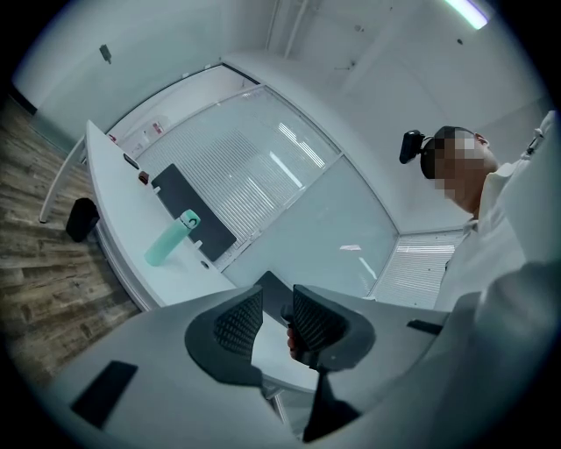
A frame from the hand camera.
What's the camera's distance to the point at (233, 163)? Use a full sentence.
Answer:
The camera is separated from the point at (233, 163) by 100.4 cm.
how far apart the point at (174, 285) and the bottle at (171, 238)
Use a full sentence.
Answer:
The distance separating the point at (174, 285) and the bottle at (171, 238) is roughly 18.0 cm.
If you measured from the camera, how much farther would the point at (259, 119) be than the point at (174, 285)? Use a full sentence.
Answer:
The depth offset of the point at (259, 119) relative to the point at (174, 285) is 74.3 cm.
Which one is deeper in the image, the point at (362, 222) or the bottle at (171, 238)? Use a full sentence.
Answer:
In this photo, of the bottle at (171, 238) and the point at (362, 222), the more distant one is the point at (362, 222).
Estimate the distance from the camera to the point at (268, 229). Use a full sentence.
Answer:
In this image, the depth of the point at (268, 229) is roughly 100.9 cm.
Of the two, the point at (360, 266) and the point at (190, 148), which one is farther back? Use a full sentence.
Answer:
When the point at (360, 266) and the point at (190, 148) are compared by camera distance, the farther is the point at (360, 266).
